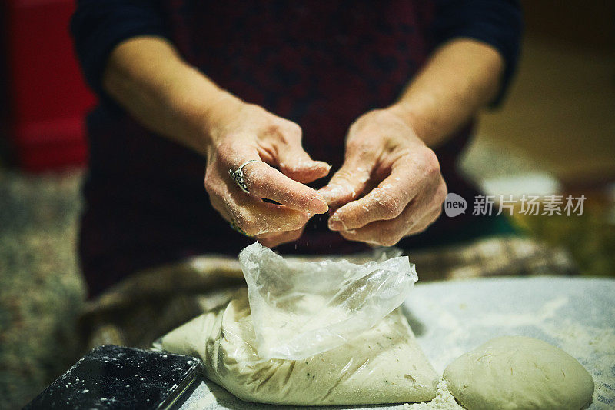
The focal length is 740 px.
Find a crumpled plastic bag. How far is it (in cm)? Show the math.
Position in the image: (313, 375)
Opposite edges: (156, 345), (437, 378)
Span in pixels = sqrt((437 - 156)**2 + (378 - 345)**2) = 283 px
Physical span ~ 22.0 cm
Depth = focal length * physical span / span in pixels = 740 * 22.0 / 283 = 57.5 cm
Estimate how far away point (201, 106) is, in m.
0.699
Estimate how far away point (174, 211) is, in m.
0.815
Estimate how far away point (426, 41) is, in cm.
85.6
